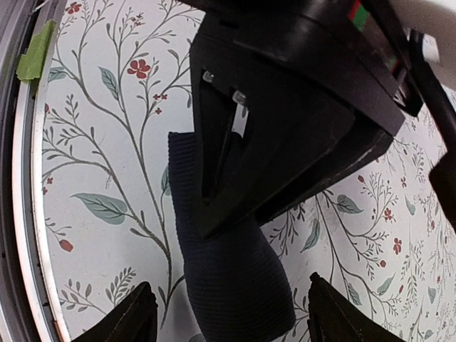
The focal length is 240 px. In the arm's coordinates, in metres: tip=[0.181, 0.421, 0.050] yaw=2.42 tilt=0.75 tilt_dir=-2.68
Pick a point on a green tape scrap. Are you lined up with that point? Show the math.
Green tape scrap: pixel (30, 65)
Where the gripper would land if lowered vertically: (232, 293)
Offset right in the picture ≈ -0.142 m
Offset up in the picture ≈ 0.142 m
Picture right, in the arm's axes = (cos(yaw), sin(yaw)) = (cos(2.42), sin(2.42)) = (-0.751, 0.661)
Picture up, in the arm's axes = (-sin(yaw), cos(yaw)) = (-0.661, -0.751)
Move = offset right * picture right + offset up * picture up = -0.142 * (-0.751, 0.661) + 0.142 * (-0.661, -0.751) = (0.013, -0.201) m
Target = tip + move = (0.181, 0.421) + (0.013, -0.201) = (0.194, 0.220) m
Length of the move = sqrt(0.013^2 + (-0.201)^2) = 0.201 m
Lined up (within 0.02 m)? 0.201 >= 0.02, so no
